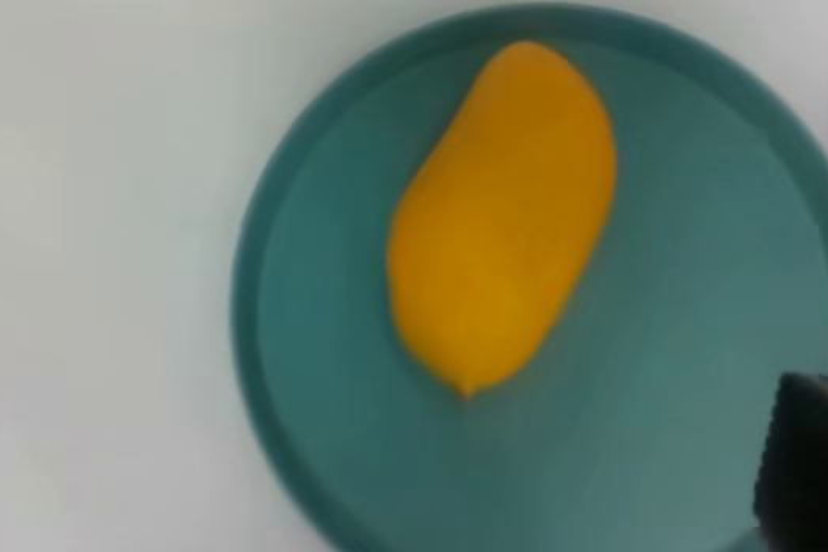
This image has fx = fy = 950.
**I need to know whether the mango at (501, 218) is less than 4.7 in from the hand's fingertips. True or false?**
false

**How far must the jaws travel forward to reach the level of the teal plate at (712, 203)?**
approx. 221 mm

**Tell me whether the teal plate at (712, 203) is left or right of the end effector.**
right

